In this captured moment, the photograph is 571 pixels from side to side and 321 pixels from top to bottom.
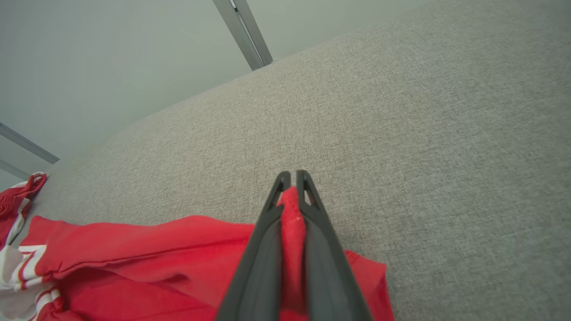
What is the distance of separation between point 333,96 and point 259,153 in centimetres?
9.7

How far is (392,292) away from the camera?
0.394ft

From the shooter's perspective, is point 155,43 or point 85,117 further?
point 85,117

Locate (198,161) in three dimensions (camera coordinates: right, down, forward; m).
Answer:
(-0.097, 0.002, 0.244)

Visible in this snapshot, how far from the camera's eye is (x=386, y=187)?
152mm

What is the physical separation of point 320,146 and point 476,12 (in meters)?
0.258

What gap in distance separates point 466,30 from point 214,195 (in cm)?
31.5

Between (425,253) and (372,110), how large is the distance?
0.405ft

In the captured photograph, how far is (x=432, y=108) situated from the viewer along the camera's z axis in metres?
0.179

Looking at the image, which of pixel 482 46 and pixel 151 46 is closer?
pixel 482 46

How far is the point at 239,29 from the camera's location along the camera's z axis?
0.573 meters

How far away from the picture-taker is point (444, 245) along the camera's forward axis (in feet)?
0.404

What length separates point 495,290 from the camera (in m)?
0.105

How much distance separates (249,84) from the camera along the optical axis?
33.3 cm

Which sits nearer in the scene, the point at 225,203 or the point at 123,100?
the point at 225,203

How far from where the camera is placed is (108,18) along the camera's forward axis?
1.726ft

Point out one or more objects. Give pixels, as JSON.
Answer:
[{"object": "garment", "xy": [133, 249]}]

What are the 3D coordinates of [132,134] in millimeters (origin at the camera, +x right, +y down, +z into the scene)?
(-273, -44, 384)
